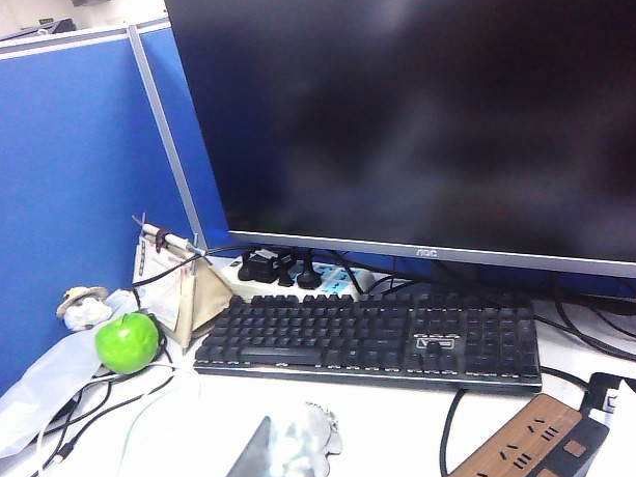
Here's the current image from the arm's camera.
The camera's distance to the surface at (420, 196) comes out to 52.0 cm.
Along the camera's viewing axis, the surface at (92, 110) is 76.7 cm out.
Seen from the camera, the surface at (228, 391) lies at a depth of 60.7 cm.
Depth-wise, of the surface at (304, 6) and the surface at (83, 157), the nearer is the surface at (304, 6).
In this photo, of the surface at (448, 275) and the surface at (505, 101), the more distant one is the surface at (448, 275).
